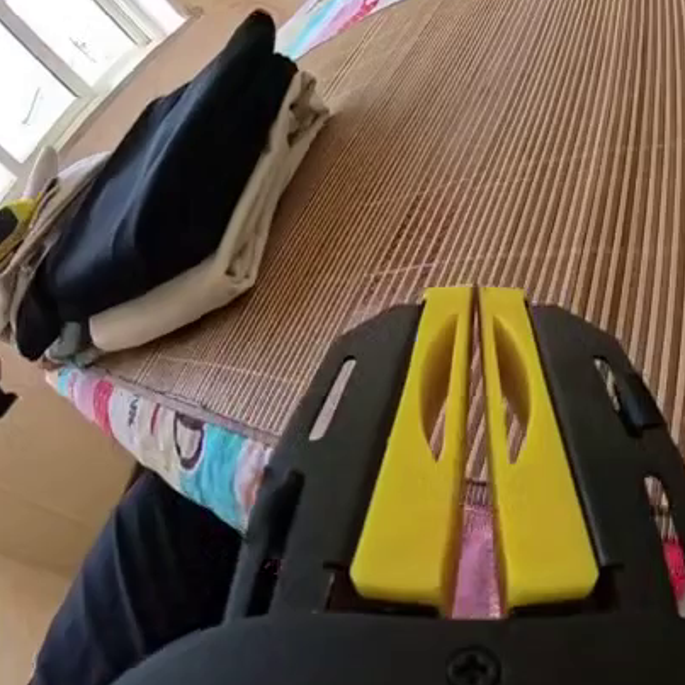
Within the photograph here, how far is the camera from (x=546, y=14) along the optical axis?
1.617 ft

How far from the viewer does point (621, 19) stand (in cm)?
38.7

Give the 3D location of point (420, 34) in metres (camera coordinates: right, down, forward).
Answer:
(0.109, -0.534, 0.716)

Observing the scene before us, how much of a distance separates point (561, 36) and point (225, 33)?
2336mm

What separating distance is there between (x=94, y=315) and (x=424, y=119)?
1.885 ft

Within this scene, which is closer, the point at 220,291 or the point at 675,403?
the point at 675,403

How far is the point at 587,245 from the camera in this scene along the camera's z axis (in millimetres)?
287

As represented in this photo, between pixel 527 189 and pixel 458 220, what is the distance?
0.068 meters

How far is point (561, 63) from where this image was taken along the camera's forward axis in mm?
413

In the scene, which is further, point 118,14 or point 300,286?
point 118,14

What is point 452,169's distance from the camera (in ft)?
1.449

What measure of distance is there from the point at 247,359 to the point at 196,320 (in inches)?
7.20

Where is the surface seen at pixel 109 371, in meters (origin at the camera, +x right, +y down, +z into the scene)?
(-0.421, 0.053, 0.825)

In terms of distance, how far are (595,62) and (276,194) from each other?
0.442 meters

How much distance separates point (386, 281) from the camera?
0.419m

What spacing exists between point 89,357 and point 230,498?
0.643m

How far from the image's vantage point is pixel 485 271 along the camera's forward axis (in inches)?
13.51

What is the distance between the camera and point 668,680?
0.038 meters

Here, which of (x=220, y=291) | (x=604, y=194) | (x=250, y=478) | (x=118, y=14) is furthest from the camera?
(x=118, y=14)

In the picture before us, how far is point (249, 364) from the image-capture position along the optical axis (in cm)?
51.0

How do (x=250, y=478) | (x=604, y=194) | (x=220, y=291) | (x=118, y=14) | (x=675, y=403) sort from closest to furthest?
(x=675, y=403) < (x=604, y=194) < (x=250, y=478) < (x=220, y=291) < (x=118, y=14)

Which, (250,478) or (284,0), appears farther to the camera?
(284,0)

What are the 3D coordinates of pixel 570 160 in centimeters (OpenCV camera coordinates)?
(18.2, -15.2, 33.9)
